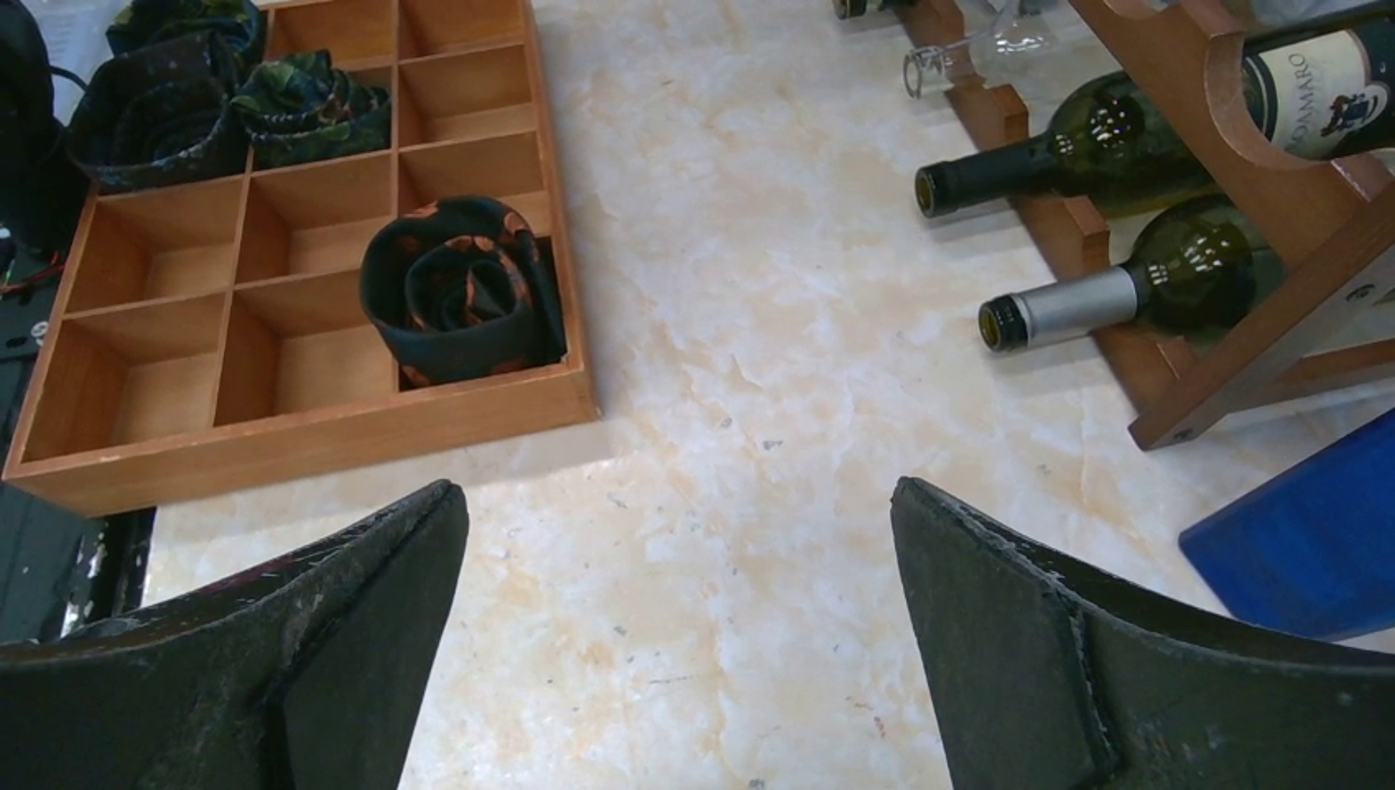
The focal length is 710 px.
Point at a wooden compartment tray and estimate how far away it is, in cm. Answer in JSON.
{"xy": [329, 420], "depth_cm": 32.2}
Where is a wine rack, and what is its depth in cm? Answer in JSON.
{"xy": [1252, 157], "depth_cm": 26.8}
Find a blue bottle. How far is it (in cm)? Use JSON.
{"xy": [1318, 527], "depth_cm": 25.7}
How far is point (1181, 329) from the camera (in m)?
0.348
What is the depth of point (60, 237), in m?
0.408
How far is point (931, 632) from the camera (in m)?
0.125
